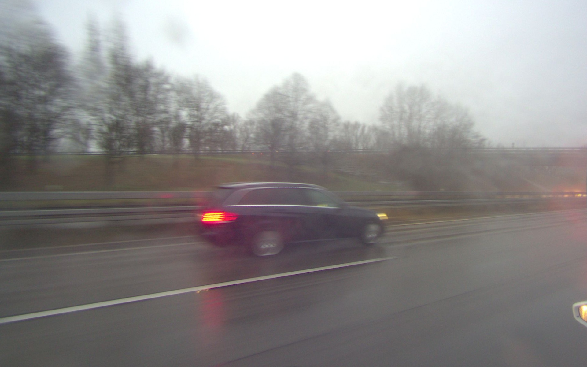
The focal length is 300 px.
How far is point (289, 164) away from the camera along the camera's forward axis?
128 ft

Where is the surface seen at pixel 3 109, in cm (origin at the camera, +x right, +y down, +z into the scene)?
(-2073, -520, 2133)

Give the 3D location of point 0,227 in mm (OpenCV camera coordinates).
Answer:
(-6926, 951, 7067)

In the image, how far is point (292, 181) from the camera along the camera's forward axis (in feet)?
133

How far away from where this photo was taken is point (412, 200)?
14.3 m

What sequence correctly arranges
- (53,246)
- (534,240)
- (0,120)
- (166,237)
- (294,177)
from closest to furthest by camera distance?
1. (166,237)
2. (53,246)
3. (534,240)
4. (0,120)
5. (294,177)

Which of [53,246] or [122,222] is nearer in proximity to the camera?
[122,222]

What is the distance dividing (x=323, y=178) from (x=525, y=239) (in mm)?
37696

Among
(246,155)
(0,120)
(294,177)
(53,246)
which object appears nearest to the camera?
(53,246)

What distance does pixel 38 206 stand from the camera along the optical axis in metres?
7.75

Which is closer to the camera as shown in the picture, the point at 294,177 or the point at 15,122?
the point at 15,122

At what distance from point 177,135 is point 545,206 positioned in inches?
1505

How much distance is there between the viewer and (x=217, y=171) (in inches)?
1509

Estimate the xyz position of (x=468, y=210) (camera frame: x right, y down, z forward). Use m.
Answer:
(8.90, 1.24, 15.53)

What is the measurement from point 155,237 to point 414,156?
178 ft

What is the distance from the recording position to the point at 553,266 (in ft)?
18.5

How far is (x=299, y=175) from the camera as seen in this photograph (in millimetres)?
45865

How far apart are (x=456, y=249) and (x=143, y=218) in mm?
6562

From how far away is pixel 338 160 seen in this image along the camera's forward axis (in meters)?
56.9

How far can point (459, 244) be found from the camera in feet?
24.9

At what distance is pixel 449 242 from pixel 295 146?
32256 millimetres

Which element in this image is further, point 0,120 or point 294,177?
point 294,177

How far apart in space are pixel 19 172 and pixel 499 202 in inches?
1793
